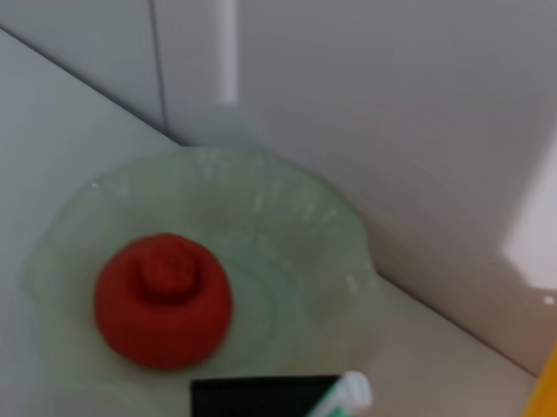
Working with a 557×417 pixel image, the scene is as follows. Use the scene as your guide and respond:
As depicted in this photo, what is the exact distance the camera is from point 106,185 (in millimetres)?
426

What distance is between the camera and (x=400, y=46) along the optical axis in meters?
0.338

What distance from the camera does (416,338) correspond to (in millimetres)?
416

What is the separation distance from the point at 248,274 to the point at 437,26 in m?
0.219

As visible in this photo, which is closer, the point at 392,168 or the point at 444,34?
the point at 444,34

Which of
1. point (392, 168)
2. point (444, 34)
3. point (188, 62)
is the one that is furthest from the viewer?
point (188, 62)

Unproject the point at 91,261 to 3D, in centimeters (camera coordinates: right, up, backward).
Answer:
(-12.4, -3.5, -39.9)

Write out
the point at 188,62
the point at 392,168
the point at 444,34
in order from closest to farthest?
the point at 444,34
the point at 392,168
the point at 188,62

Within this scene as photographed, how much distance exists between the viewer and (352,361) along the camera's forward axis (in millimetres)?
396

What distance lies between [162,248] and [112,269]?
0.125 feet

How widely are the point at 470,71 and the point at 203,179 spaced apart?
21.2cm

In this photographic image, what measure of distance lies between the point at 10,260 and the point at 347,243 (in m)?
0.245

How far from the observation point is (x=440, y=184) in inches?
14.51

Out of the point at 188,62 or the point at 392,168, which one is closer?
the point at 392,168

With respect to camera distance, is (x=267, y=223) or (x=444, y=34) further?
(x=267, y=223)

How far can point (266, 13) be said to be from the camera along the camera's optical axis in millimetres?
396

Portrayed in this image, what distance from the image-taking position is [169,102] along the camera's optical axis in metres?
0.524

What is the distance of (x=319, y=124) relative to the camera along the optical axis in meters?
0.421

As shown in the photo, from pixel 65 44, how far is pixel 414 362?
437mm

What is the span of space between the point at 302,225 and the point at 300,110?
84 mm

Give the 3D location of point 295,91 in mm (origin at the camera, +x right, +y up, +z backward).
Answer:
(12, 82, -420)

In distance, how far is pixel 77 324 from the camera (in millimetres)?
407

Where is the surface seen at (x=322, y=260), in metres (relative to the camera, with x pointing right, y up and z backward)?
(0.032, -0.037, -0.435)
